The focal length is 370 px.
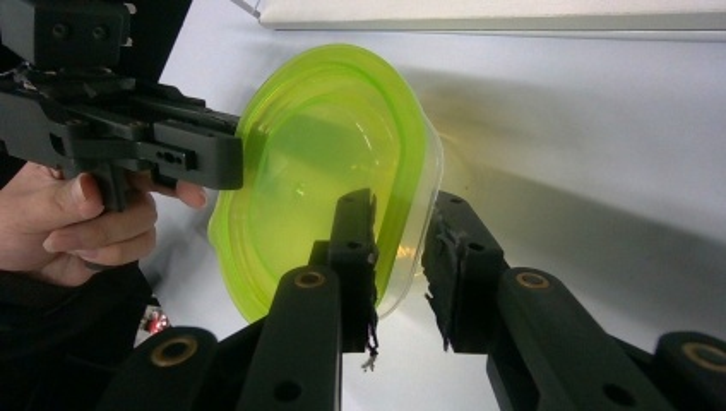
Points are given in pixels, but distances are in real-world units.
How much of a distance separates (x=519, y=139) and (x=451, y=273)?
93 mm

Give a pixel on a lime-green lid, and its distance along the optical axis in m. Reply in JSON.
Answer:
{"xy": [317, 146], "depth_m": 0.136}

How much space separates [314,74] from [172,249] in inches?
9.91

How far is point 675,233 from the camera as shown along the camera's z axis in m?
0.110

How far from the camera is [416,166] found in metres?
0.093

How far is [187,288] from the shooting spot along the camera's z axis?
0.955ft

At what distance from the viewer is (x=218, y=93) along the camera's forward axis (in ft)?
1.110

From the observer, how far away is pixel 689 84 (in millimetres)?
116

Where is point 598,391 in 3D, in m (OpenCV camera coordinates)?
(0.028, 0.022, 0.044)

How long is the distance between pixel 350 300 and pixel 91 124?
15.2 cm

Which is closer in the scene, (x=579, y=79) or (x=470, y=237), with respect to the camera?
(x=470, y=237)

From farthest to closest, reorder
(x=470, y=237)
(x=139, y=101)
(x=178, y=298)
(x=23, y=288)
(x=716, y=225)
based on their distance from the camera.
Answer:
(x=178, y=298), (x=23, y=288), (x=139, y=101), (x=716, y=225), (x=470, y=237)

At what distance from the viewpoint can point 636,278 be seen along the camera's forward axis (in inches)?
4.48

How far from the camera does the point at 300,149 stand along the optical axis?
0.470 feet

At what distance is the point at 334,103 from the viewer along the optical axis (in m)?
0.132

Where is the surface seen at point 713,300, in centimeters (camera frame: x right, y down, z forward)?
(9.7, 2.6, 10.2)

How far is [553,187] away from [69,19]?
236 mm

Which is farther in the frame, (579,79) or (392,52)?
(392,52)
